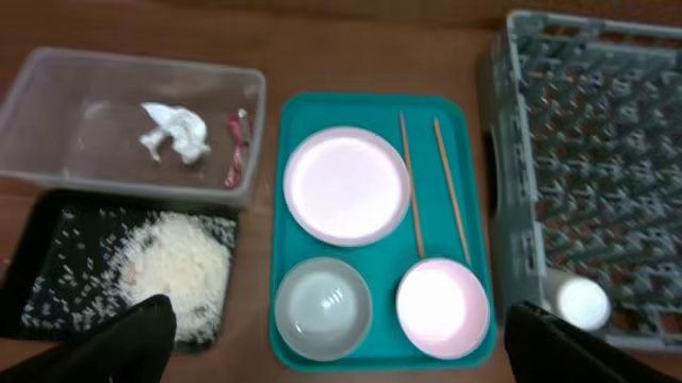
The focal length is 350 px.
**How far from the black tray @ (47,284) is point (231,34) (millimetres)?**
Around 476 mm.

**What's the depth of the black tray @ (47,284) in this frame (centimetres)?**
Around 45.4 cm.

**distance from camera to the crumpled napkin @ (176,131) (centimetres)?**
Around 49.9 cm.

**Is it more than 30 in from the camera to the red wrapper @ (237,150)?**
No.

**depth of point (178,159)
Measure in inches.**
Around 20.6 in.

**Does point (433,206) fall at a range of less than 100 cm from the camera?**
Yes.

